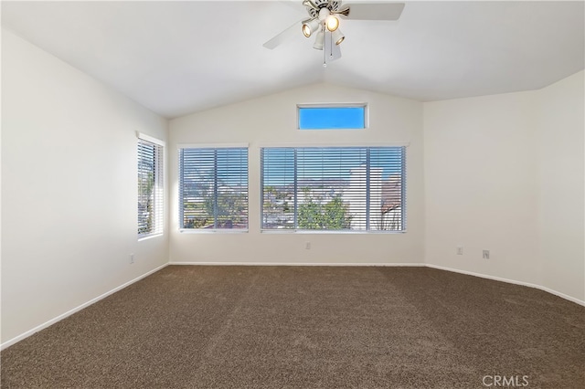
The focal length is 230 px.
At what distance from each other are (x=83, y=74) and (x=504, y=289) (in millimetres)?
5605

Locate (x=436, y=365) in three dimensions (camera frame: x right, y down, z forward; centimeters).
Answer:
(102, 122, 166)

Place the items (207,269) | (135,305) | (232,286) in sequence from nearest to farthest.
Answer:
(135,305), (232,286), (207,269)

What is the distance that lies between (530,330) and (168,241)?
4.74m

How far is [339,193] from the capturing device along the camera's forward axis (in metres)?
4.03

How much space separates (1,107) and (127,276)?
2.21m

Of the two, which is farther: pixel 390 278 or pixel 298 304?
pixel 390 278

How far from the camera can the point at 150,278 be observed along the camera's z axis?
3369 millimetres

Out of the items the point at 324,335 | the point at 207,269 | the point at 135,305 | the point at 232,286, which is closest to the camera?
the point at 324,335

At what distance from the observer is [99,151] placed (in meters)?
2.70

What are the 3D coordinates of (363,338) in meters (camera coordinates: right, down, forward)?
(0.60, 1.21, 1.96)

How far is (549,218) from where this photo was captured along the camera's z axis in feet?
9.77

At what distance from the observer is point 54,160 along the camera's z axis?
2.20 m

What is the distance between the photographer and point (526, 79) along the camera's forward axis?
2.92 m

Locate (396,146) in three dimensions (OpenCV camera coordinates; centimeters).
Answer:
(174, -81, 392)

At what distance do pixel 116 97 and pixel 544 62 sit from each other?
5.02 m

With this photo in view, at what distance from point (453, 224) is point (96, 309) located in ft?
15.8

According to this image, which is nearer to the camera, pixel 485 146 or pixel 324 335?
pixel 324 335

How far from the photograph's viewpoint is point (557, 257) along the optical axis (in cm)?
290

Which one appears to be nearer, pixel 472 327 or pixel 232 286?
pixel 472 327

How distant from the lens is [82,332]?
205 centimetres

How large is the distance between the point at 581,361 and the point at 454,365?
96cm

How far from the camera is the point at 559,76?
2770 millimetres
